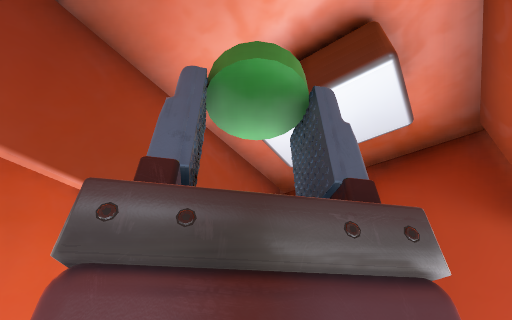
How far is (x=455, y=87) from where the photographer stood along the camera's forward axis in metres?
0.246

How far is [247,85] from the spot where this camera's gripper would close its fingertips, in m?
0.019

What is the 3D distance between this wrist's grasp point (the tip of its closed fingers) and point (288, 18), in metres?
0.107

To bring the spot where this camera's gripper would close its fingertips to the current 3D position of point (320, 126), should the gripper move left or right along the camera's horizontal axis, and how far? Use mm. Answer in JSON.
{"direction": "right", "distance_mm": 27}

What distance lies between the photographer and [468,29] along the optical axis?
20.2 cm

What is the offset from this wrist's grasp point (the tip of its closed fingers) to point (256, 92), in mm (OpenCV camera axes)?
(1, -4, -15)

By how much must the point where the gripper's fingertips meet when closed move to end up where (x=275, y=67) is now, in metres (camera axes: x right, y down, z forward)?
(0.009, -0.012, -0.024)

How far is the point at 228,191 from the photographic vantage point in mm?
69

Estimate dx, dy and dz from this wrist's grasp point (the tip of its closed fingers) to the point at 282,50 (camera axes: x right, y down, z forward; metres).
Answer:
(0.012, -0.021, -0.019)

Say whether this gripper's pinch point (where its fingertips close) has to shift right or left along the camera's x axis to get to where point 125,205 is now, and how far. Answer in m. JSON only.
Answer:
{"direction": "left", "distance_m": 0.030}

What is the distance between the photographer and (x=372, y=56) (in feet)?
0.570

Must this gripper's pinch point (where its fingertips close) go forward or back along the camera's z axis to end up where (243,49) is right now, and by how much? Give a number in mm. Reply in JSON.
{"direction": "back", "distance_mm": 22}

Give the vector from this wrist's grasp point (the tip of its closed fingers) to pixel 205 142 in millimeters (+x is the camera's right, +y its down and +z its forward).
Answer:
(-53, 7, 145)

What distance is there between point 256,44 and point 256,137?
1.85 inches

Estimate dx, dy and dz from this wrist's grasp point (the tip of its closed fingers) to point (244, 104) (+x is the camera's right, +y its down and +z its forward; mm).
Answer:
(-5, 0, -9)

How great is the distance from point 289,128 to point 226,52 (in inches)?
1.87

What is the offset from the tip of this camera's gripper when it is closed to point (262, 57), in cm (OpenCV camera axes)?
(0.3, -1.5, -2.7)

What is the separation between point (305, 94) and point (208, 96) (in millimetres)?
43

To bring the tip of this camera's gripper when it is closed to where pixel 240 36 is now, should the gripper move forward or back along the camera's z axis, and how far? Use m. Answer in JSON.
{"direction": "forward", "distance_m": 0.077}

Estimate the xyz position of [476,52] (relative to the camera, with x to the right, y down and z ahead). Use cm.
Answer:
(18.6, -9.0, 21.8)
